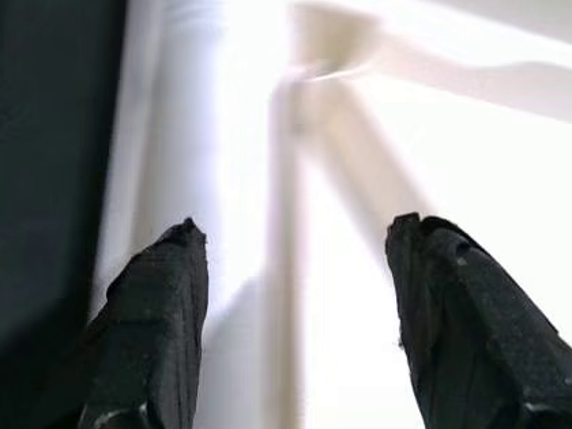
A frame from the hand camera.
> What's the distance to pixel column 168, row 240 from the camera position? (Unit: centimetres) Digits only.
9
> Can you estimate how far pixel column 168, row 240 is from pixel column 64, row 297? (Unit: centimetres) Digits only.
6
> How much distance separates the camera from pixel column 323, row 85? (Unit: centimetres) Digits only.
18
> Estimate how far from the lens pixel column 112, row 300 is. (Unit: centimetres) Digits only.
8
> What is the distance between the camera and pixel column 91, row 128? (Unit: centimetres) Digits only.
16
